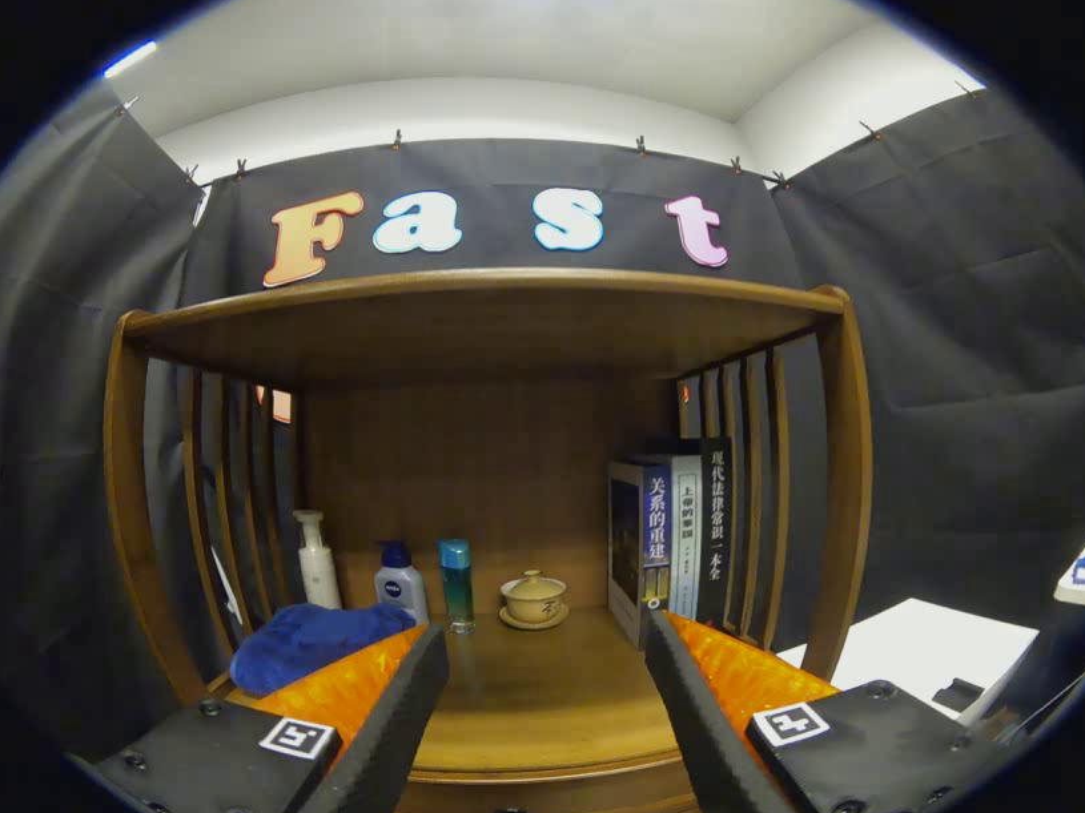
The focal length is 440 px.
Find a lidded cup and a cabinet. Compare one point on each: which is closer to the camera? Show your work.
Lidded cup: pixel (533, 599), depth ~ 49.4 cm
Cabinet: pixel (489, 339), depth ~ 35.2 cm
Depths: 35.2 < 49.4
Closer to the camera: cabinet
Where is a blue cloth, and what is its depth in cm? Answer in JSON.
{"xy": [313, 639], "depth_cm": 35.7}
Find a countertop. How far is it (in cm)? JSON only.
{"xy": [542, 699], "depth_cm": 35.1}
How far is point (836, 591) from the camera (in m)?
0.261
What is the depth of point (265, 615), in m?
0.389
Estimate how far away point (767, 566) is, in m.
0.396
